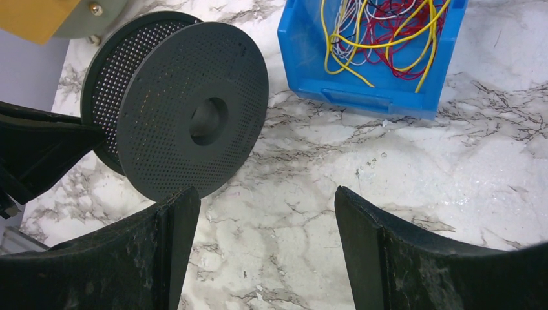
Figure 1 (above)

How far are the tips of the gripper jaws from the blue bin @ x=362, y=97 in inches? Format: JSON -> {"answer_in": 7.2}
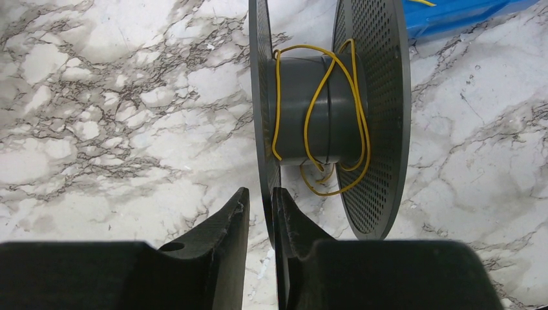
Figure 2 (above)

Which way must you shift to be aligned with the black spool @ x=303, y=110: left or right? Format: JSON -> {"answer": "right"}
